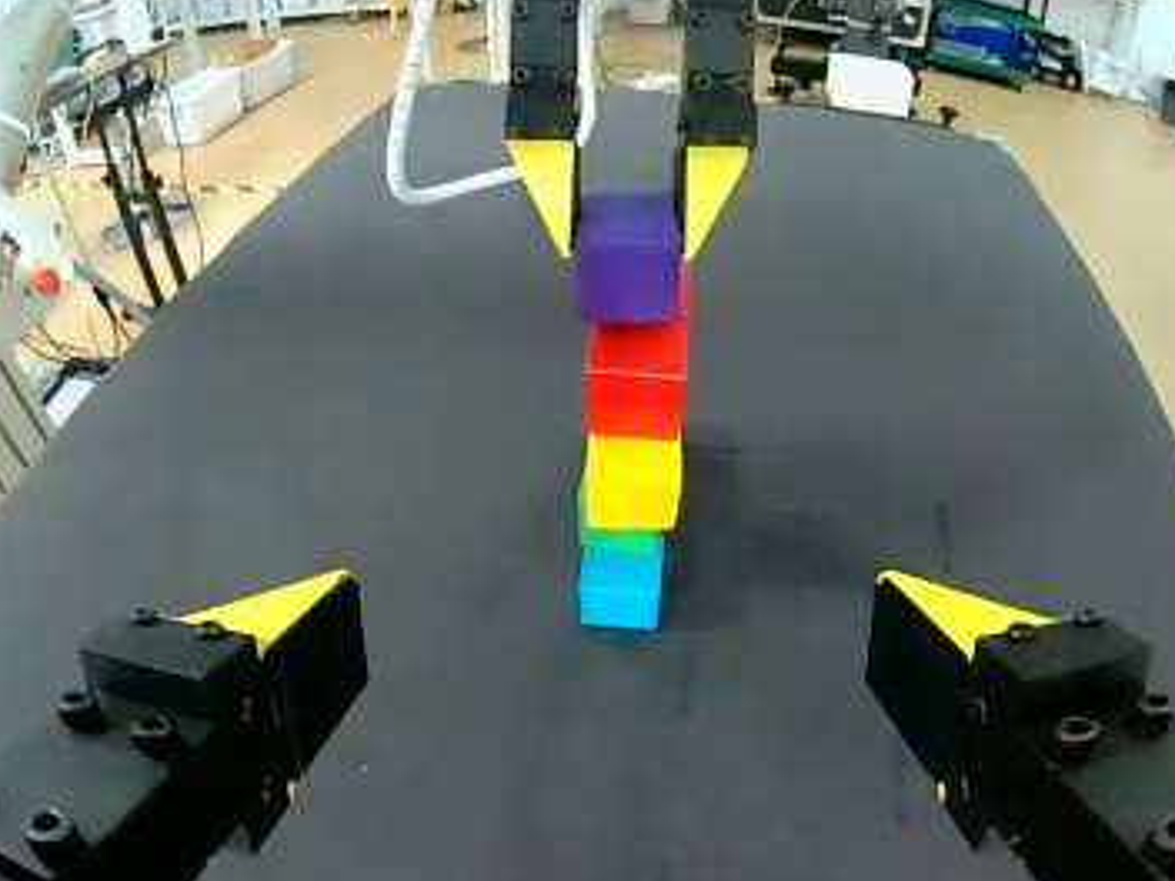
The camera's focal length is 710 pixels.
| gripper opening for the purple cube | 0.030 meters |
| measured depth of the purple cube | 0.205 meters |
